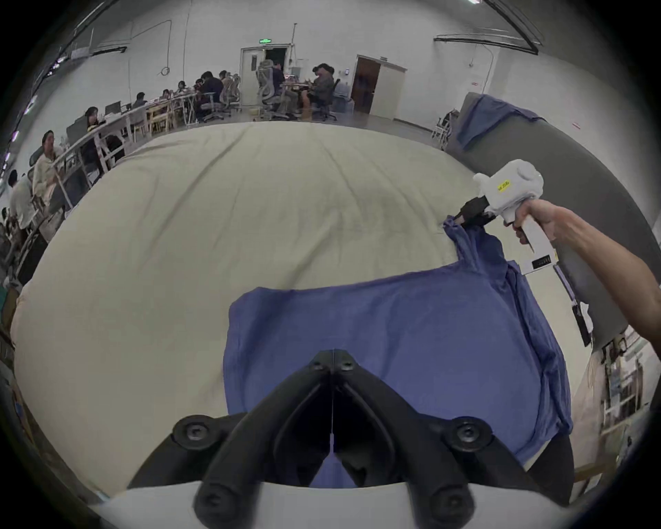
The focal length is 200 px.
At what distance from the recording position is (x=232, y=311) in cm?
20.6

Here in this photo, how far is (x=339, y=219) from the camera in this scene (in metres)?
0.34

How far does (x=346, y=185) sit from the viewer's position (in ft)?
1.41

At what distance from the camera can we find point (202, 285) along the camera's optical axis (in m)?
0.22

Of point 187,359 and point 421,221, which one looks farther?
point 421,221

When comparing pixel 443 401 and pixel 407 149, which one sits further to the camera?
pixel 407 149

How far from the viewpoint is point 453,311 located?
0.25 metres

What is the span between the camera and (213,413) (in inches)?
5.21

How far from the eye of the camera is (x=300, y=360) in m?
0.19

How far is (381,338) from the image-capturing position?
0.21m

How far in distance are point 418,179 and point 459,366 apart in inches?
21.64

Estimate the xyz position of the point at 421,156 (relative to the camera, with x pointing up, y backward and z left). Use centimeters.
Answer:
(50.6, -76.5, -42.3)

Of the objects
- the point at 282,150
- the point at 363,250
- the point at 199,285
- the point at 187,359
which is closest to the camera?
the point at 187,359

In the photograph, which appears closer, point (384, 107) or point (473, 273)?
point (473, 273)

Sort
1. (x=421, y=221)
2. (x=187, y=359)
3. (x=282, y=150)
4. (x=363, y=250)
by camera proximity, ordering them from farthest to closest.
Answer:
(x=282, y=150) → (x=421, y=221) → (x=363, y=250) → (x=187, y=359)

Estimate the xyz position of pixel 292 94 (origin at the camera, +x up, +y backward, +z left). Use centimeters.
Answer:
(309.1, -261.6, 69.7)

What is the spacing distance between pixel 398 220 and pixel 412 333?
231mm

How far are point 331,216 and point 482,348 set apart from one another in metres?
0.33

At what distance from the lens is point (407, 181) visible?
20.32 inches

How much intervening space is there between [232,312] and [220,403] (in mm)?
104

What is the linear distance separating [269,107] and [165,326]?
3978 mm

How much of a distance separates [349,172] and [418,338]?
43.0 cm

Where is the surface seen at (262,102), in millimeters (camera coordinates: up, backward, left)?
(2798, -2485, 1174)
